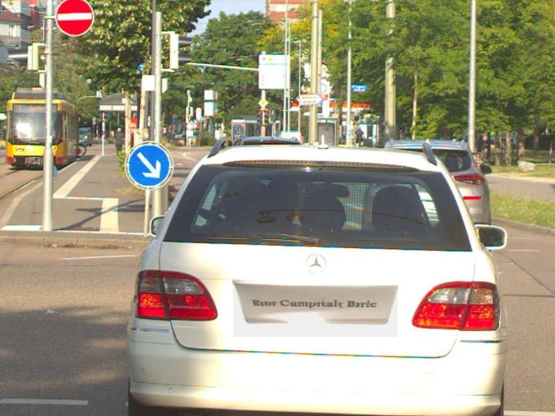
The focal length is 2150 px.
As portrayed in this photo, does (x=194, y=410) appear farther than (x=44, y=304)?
No

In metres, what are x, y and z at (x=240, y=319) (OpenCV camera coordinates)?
(-0.16, 0.47, 9.12)

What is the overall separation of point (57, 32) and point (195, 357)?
24.7 metres

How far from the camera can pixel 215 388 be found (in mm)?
9065

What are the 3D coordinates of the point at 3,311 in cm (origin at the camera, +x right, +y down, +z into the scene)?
(-231, 86, 1808)

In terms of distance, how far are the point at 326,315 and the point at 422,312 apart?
437mm

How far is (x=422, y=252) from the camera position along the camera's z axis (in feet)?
30.2

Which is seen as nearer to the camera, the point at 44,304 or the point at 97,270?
the point at 44,304

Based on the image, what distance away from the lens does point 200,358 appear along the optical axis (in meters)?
9.09

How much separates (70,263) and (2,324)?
827 cm

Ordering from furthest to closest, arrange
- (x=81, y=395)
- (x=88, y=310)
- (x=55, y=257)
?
(x=55, y=257)
(x=88, y=310)
(x=81, y=395)

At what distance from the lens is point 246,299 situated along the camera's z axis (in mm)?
9095

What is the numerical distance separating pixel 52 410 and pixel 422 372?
3.17m

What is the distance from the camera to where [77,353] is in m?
14.9

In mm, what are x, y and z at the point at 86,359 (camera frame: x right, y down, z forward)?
(-1282, 1012, 14456)

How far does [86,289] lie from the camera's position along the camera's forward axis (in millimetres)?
21000

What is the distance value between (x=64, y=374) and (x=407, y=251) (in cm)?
488

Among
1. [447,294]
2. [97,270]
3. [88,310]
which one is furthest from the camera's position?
[97,270]

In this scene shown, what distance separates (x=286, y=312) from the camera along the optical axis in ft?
30.1

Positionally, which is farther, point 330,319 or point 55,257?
point 55,257

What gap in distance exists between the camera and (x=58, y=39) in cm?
3336

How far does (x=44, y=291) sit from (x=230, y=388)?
11853 mm

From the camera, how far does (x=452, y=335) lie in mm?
9133
